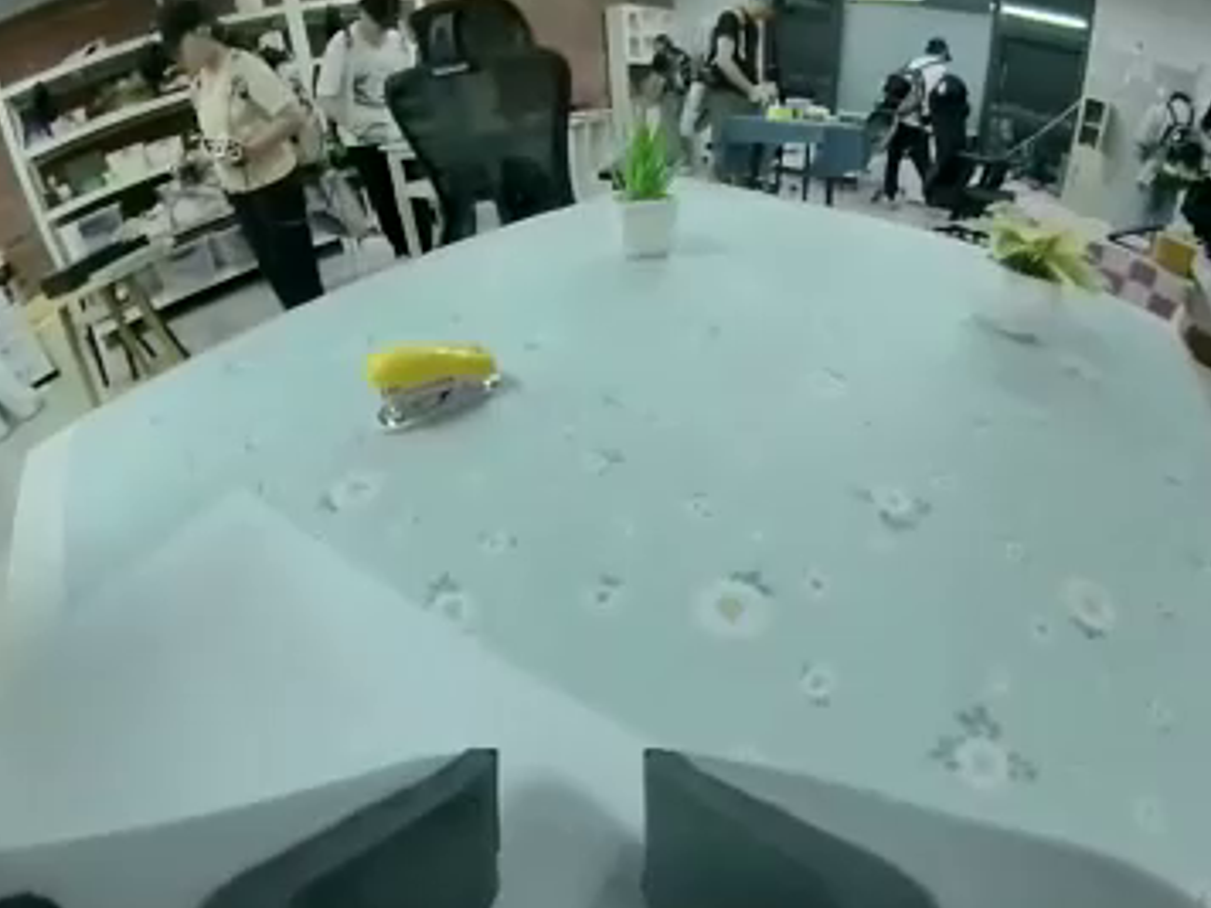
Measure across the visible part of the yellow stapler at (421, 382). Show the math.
Actual size ~ 5.7 cm
Endpoints: (379, 392), (495, 365)
Size in pixels = sqrt((495 - 379)**2 + (392 - 365)**2) = 119 px
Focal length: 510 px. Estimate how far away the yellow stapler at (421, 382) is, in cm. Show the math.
Distance from the camera = focal length * actual size / size in pixels = 510 * 5.7 / 119 = 24.4 cm
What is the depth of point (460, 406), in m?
0.244
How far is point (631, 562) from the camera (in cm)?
16.4
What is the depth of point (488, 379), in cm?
25.0
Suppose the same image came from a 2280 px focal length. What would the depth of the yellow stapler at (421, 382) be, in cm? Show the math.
Distance from the camera = focal length * actual size / size in pixels = 2280 * 5.7 / 119 = 109.2 cm
